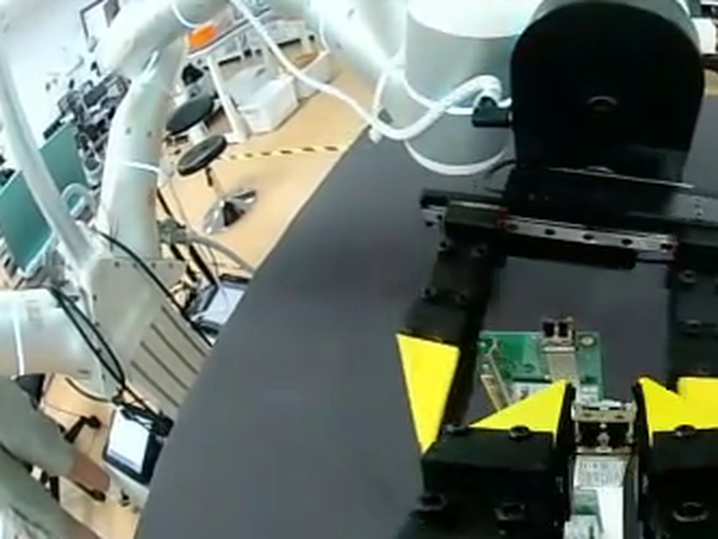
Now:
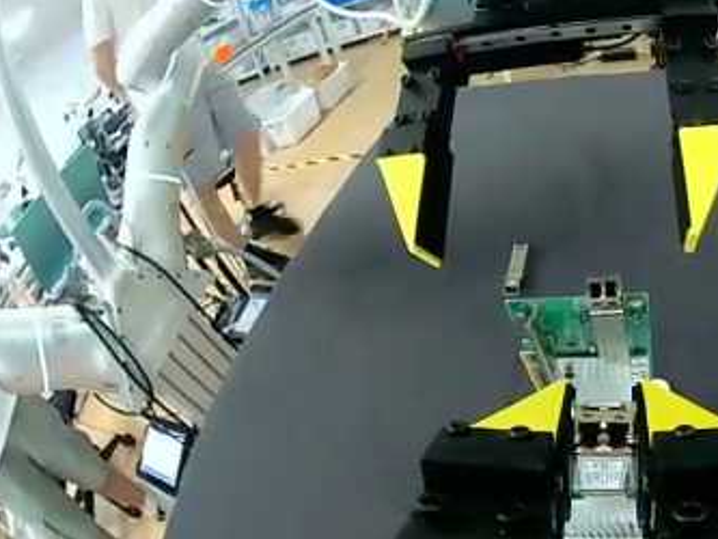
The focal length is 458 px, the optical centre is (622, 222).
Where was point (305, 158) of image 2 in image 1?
[280, 146]
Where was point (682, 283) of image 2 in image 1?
[642, 307]
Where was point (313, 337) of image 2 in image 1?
[288, 337]
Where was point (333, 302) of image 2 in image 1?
[307, 305]
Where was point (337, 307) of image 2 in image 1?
[311, 309]
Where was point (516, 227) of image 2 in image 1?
hidden
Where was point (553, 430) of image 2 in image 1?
on the gripper
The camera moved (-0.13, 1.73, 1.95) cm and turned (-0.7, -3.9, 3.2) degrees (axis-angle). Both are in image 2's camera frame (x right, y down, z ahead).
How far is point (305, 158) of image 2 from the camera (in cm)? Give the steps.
Match in image 1: (280, 146)
Lens distortion: too large to triangulate
Estimated depth: about 230.7 cm
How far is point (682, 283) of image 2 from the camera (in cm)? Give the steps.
Match in image 1: (642, 307)
Lens distortion: small
Without the rotation = (642, 307) rotated by (0.7, 3.9, -3.2) degrees = (678, 300)
Shift in y = 300 - 283 = 17 px
Pixels from centre = 300 - 222 = 78 px
Depth = (focal length * move down - pixels from centre * move ahead) / shift = (458 * 1.73 - 78 * 1.95) / 17 = (792.34 - 152.1) / 17 = 640.24 / 17 = 37.7 cm
